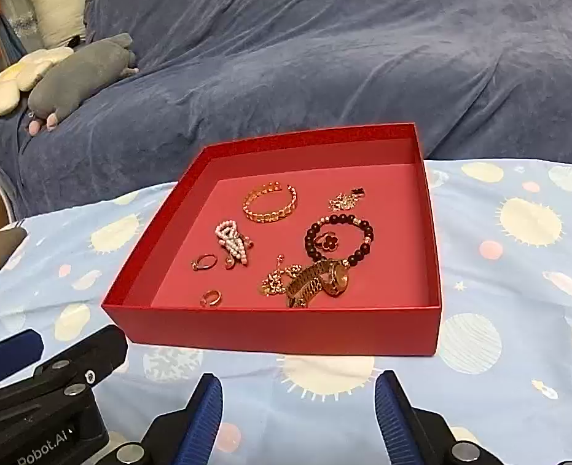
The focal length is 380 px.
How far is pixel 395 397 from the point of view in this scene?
9.6 cm

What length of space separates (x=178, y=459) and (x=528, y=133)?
869mm

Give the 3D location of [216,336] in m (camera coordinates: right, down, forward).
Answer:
(-0.048, 0.070, 0.250)

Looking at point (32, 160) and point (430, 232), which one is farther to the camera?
point (32, 160)

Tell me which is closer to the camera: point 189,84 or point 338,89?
point 338,89

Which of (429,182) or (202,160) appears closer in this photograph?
(429,182)

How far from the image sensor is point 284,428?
8.11 inches

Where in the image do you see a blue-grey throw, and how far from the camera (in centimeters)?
(389, 35), 85.5 centimeters

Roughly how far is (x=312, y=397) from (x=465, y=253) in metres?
0.167

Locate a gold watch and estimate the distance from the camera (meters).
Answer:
[318,282], 0.285 meters

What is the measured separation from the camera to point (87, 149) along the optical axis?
0.948m

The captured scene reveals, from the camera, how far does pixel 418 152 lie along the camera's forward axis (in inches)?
12.67

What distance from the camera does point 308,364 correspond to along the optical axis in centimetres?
23.7

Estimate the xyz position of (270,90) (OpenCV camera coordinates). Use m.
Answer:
(-0.036, -0.317, 0.803)

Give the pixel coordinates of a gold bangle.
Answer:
(271, 202)

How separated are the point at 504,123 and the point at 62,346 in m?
0.857

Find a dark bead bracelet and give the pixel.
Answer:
[340, 238]

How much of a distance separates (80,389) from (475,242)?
0.297 m

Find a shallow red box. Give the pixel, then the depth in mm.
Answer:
(271, 331), 232 mm

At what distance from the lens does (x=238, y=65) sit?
920 millimetres

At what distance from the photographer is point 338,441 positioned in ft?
0.632

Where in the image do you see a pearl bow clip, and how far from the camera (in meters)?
(232, 242), 0.337 meters

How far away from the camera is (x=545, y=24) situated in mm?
774
